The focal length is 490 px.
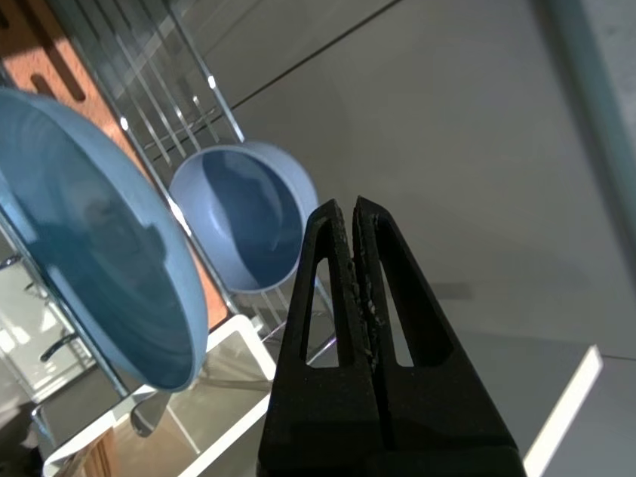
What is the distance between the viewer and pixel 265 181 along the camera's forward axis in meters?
0.371

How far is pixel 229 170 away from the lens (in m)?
0.387

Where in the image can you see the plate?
(82, 234)

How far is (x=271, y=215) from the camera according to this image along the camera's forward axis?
15.02 inches

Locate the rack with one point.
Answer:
(164,112)

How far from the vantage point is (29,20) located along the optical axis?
1.139ft

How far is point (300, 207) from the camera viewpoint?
0.347m
